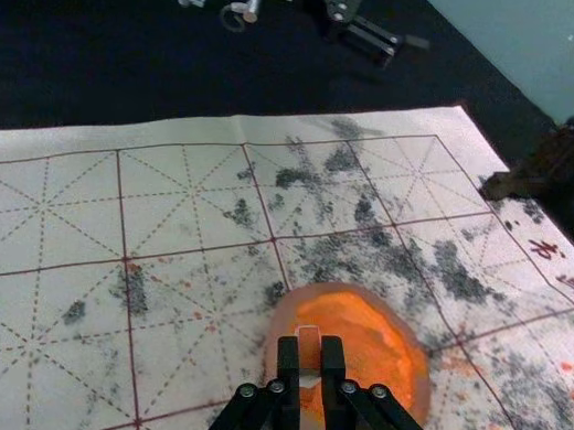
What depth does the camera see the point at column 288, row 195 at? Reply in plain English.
The z-distance from the camera to the point at column 288, row 195 is 13.3 inches.
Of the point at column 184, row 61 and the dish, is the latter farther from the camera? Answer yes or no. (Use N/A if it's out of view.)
No
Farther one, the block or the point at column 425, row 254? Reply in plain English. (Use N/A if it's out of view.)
Looking at the block and the point at column 425, row 254, the one further back is the point at column 425, row 254.
